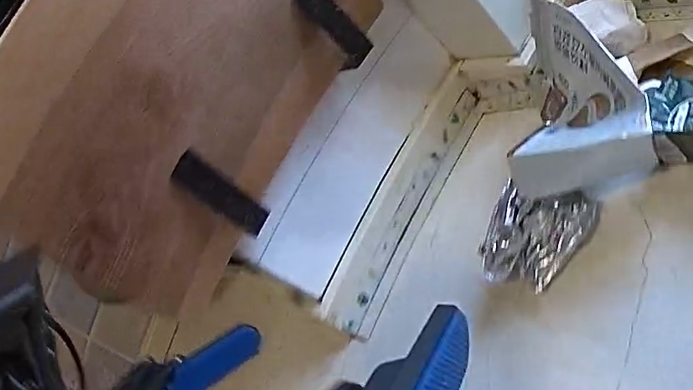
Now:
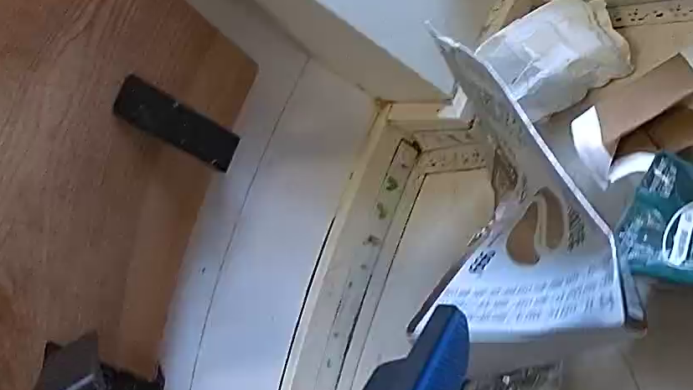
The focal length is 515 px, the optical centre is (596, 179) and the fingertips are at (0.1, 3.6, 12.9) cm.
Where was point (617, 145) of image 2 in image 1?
[640, 73]
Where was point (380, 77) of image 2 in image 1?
[464, 33]
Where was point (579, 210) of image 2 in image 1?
[624, 88]
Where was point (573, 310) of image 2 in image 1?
[620, 131]
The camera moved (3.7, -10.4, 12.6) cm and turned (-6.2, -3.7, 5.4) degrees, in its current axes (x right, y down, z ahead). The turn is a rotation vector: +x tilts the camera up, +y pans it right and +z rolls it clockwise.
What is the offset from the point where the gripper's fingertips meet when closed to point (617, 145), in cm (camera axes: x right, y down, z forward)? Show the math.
Same point in image 1: (640, 73)
Lens distortion: small
With the camera's turn undone = (640, 73) rotated by (6.2, 3.7, -5.4) degrees = (662, 7)
Parallax in y = 7 − 145 = -138 px
Pixels from centre = 7 − 179 = -172 px
Depth = (focal length × move down − pixels from centre × move ahead) ÷ parallax = (515 × (-10.4) − (-172) × 12.6) ÷ (-138) = (-5356 − (-2167.2)) ÷ (-138) = -3188.8 ÷ (-138) = 23.1 cm
Right of the camera = (x − centre x) × depth ÷ focal length = (617 − 596) × 23.1 ÷ 515 = 0.9 cm
Down from the camera = (y − centre y) × depth ÷ focal length = (145 − 179) × 23.1 ÷ 515 = -1.5 cm
From the fingertips = (right, down, depth) − fingertips = (0.9, -1.5, 23.1) − (0.1, 3.6, 12.9) = (0.8, -5.1, 10.2) cm
Would closing now pinch that exact spot? no
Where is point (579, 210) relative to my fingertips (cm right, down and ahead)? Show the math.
Same point in image 1: (624, 88)
Lens distortion: small
With the camera's turn undone = (624, 88) rotated by (6.2, 3.7, -5.4) degrees = (647, 25)
Parallax in y = 25 − 210 = -185 px
Pixels from centre = 25 − 179 = -154 px
Depth = (focal length × move down − pixels from centre × move ahead) ÷ parallax = (515 × (-10.4) − (-154) × 12.6) ÷ (-185) = (-5356 − (-1940.4)) ÷ (-185) = -3415.6 ÷ (-185) = 18.5 cm
Right of the camera = (x − centre x) × depth ÷ focal length = (579 − 596) × 18.5 ÷ 515 = -0.6 cm
Down from the camera = (y − centre y) × depth ÷ focal length = (210 − 179) × 18.5 ÷ 515 = 1.1 cm
From the fingertips = (right, down, depth) − fingertips = (-0.6, 1.1, 18.5) − (0.1, 3.6, 12.9) = (-0.7, -2.5, 5.6) cm
Would closing now pinch that exact spot? no
